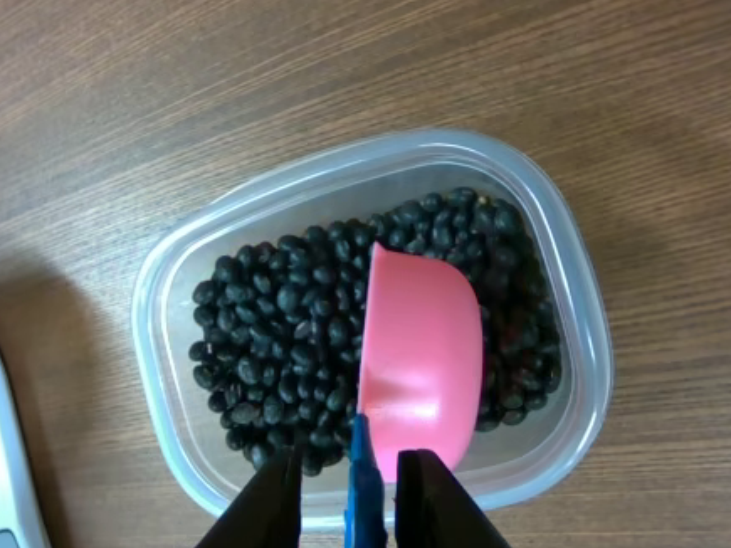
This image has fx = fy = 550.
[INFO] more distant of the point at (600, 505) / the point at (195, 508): point at (195, 508)
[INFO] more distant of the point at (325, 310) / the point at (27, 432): point at (27, 432)
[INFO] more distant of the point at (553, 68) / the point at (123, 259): point at (123, 259)
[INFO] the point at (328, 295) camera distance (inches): 8.5
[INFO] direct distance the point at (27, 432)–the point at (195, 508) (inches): 5.1
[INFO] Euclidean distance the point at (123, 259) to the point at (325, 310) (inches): 5.9
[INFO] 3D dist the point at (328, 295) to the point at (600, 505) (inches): 5.4
